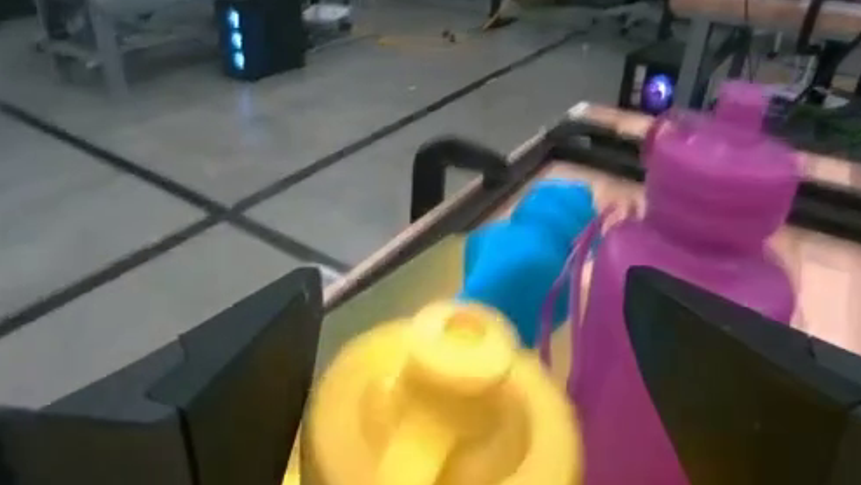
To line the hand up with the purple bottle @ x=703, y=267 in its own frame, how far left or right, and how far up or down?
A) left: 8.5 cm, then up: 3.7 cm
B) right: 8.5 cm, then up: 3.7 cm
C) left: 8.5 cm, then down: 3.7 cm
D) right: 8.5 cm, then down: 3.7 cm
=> D
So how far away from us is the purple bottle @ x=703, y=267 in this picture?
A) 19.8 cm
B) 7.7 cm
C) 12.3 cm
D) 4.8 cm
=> A
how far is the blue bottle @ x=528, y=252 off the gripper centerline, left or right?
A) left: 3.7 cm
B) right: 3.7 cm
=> B
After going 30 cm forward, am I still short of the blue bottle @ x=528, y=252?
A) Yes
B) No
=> B
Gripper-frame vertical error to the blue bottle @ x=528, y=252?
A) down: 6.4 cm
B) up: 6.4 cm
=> A
